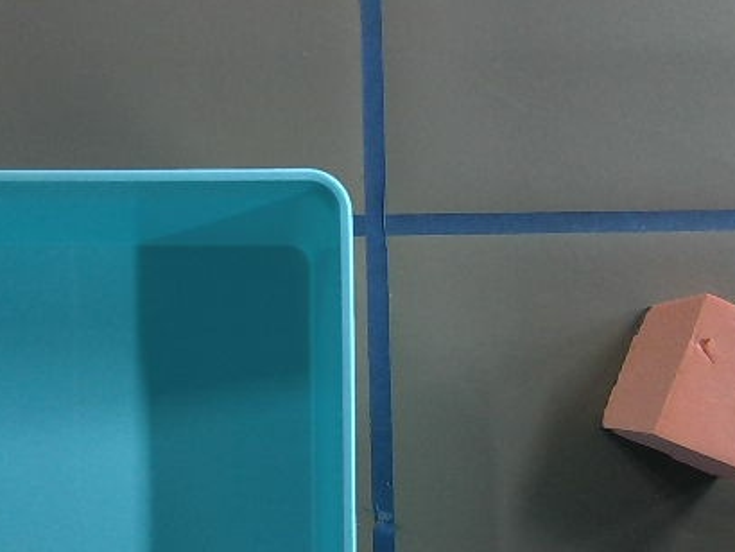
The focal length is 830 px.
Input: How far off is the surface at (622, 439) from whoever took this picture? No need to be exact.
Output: The surface at (622, 439) sits about 391 mm away.
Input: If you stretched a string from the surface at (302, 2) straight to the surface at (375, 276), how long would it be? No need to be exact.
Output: Looks like 133 mm.
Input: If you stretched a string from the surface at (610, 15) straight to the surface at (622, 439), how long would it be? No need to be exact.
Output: Estimated: 202 mm.
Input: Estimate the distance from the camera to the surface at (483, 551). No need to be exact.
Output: Somewhere near 380 mm.
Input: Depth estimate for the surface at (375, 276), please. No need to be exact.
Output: Estimated at 390 mm.
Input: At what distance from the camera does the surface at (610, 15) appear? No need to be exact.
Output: Maybe 413 mm.
